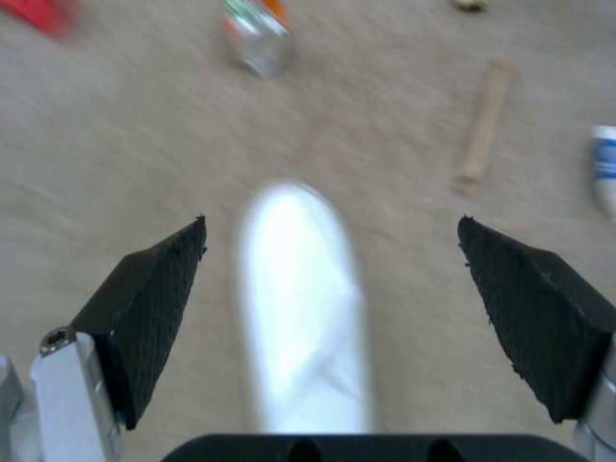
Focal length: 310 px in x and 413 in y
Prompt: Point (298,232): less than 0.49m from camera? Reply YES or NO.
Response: YES.

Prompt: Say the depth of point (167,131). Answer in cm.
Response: 32.7

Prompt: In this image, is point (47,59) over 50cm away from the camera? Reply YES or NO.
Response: NO.

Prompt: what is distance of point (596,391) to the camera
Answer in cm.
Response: 7.2

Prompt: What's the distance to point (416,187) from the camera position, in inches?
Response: 14.6

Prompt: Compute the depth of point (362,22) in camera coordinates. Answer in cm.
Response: 47.7

